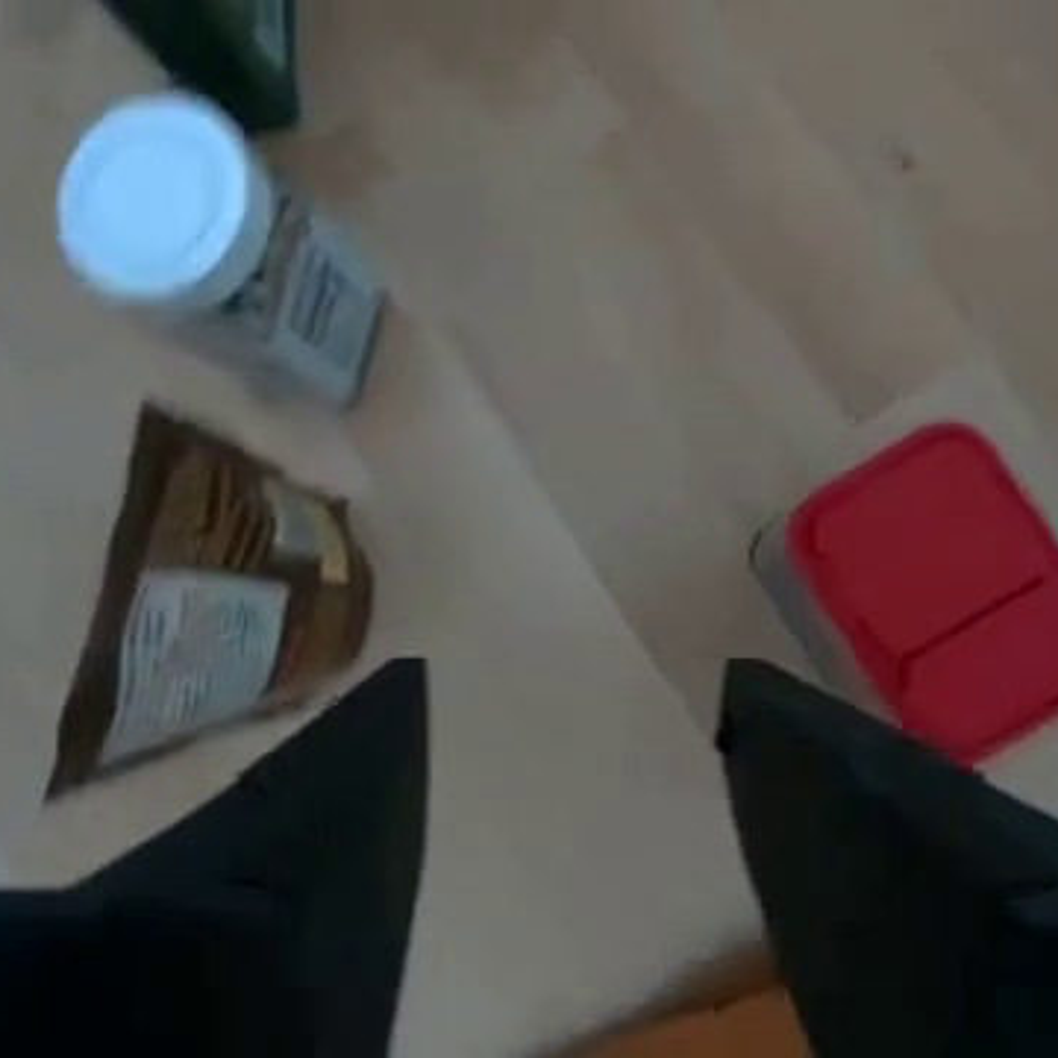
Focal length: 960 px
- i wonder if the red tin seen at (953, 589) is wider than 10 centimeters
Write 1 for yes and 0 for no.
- 0
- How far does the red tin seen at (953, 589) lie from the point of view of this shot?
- 201 millimeters
